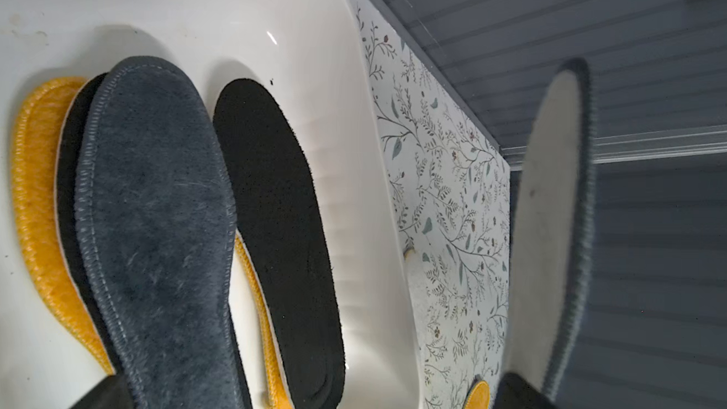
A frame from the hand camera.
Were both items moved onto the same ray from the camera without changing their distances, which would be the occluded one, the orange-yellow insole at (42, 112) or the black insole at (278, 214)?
The black insole.

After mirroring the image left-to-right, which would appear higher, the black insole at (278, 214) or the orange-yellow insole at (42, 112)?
The orange-yellow insole.

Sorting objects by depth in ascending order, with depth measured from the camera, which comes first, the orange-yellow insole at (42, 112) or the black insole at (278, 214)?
The orange-yellow insole.

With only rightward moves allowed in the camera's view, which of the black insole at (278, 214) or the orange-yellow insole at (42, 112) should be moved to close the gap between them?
The orange-yellow insole.

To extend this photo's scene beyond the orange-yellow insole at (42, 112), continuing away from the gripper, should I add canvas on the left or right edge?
Left.

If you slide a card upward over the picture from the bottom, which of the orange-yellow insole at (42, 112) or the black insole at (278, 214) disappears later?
The orange-yellow insole.

